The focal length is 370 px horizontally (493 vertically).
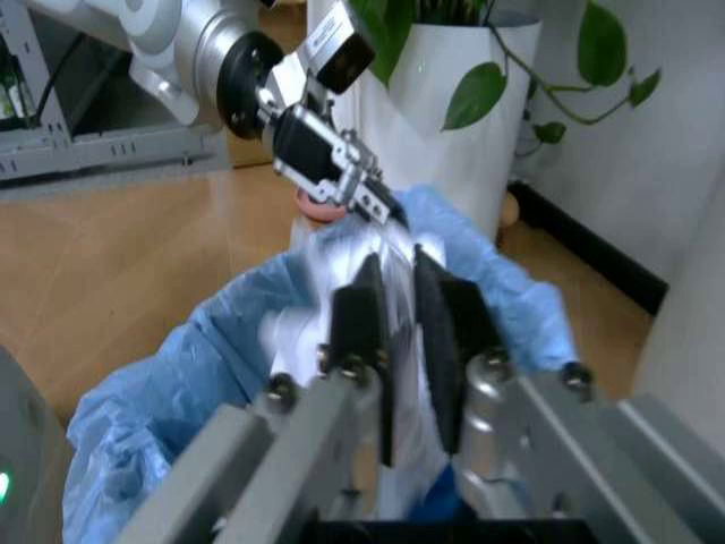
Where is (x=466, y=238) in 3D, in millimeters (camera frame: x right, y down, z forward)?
(69, -18, 242)

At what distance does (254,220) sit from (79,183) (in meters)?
0.656

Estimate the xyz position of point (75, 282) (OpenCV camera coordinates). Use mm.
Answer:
(-662, 13, 830)

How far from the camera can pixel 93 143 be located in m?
1.186

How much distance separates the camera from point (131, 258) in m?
0.897

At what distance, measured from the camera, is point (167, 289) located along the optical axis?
816 mm

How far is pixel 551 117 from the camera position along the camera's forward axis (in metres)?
0.980

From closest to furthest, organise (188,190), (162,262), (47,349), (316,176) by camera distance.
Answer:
(316,176), (47,349), (162,262), (188,190)

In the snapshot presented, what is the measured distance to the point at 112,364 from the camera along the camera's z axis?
668 millimetres

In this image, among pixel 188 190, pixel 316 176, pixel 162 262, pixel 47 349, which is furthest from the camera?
pixel 188 190

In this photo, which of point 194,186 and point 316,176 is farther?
point 194,186

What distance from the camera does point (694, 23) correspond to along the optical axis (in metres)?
0.670

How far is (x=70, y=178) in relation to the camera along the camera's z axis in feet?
3.975

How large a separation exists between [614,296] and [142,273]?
1.095m

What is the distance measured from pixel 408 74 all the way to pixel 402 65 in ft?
0.053

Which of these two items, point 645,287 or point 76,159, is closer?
point 645,287

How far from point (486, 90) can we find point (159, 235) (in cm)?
85.7

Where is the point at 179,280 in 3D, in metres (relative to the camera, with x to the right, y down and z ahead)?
(-0.421, 0.009, 0.838)

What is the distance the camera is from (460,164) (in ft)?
2.385

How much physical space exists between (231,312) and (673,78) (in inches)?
34.99

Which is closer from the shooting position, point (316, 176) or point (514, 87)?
point (316, 176)

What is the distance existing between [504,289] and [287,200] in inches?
38.24

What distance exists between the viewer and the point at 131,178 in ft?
3.969
